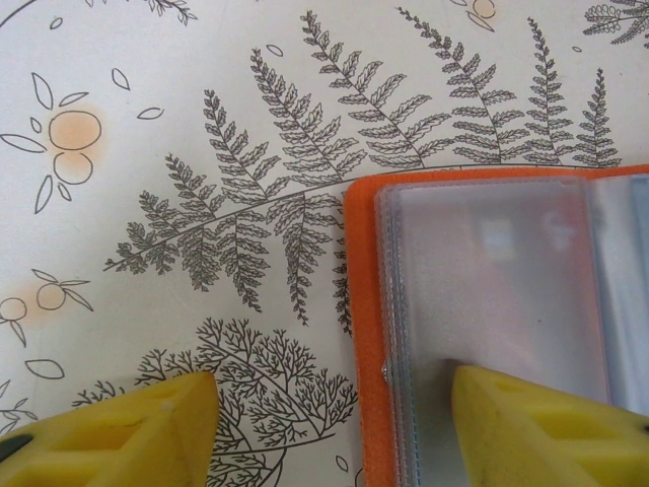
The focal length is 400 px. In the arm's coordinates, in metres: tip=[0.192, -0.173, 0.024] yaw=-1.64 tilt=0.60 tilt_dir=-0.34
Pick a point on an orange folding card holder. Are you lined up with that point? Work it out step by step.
Orange folding card holder: at (359, 198)
Going straight down, the gripper lands at: (326, 377)
Gap right in the image: about 0.009 m
Gap up in the image: about 0.048 m
Image right, in the arm's axes = (cos(yaw), sin(yaw)) = (cos(-1.64), sin(-1.64)) = (-0.069, -0.998)
Image up, in the arm's axes = (-sin(yaw), cos(yaw)) = (0.998, -0.069)
Move = gap right * image right + gap up * image up = 0.009 * (-0.069, -0.998) + 0.048 * (0.998, -0.069) = (0.047, -0.012) m
Target = tip + move = (0.192, -0.173) + (0.047, -0.012) = (0.239, -0.185) m
Distance to move = sqrt(0.047^2 + (-0.012)^2) = 0.049 m
Lined up (within 0.02 m)? 0.049 >= 0.02, so no
